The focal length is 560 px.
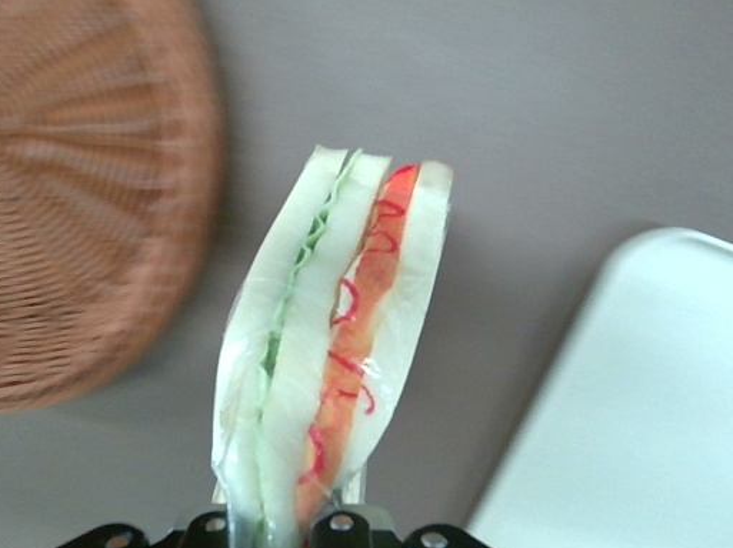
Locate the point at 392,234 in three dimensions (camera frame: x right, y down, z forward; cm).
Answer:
(0.7, -1.0, 15.2)

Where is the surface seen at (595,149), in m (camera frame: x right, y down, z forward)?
(0.114, -0.062, 0.287)

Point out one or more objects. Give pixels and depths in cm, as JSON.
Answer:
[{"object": "sandwich", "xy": [333, 338], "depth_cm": 13.2}, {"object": "basket", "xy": [17, 169], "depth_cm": 29.2}, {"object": "tray", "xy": [676, 438], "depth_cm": 31.7}]

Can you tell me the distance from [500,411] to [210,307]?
179 millimetres

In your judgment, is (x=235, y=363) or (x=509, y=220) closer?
(x=235, y=363)

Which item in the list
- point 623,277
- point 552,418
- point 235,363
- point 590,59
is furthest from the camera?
point 552,418

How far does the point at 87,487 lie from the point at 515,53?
36.9 centimetres

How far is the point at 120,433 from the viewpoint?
343 millimetres

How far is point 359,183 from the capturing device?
16.4 cm

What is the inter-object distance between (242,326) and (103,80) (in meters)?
0.212

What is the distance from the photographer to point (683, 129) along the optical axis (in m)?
0.282

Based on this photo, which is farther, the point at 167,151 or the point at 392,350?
the point at 167,151

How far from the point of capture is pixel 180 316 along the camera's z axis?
0.321 metres

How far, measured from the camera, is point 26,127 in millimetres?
286

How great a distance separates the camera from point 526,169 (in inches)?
11.45

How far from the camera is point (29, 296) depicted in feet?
1.017

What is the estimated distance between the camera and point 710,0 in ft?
0.883

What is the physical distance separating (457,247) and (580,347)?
0.088 meters
